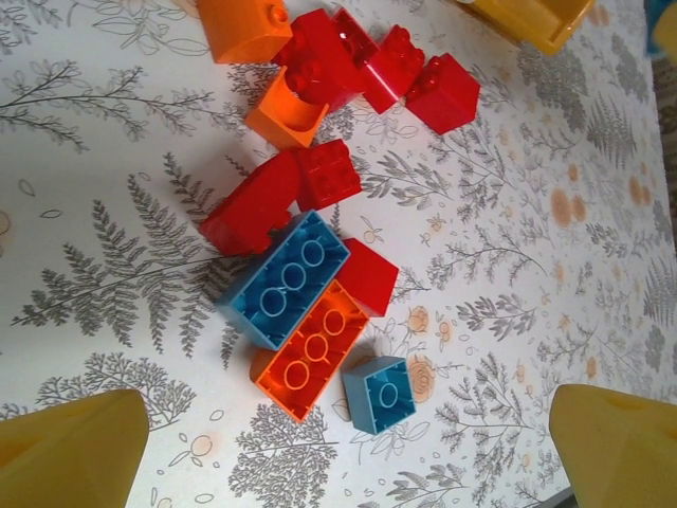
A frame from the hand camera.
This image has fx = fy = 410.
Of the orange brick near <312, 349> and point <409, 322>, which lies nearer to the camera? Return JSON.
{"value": "orange brick near <312, 349>"}
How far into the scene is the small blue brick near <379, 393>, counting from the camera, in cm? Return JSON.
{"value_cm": 21.9}
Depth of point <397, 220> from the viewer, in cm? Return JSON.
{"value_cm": 27.1}
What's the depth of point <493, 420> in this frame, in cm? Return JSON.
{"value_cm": 30.7}
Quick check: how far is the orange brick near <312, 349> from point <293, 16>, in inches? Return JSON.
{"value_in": 7.5}
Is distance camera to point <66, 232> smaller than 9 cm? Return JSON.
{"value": false}
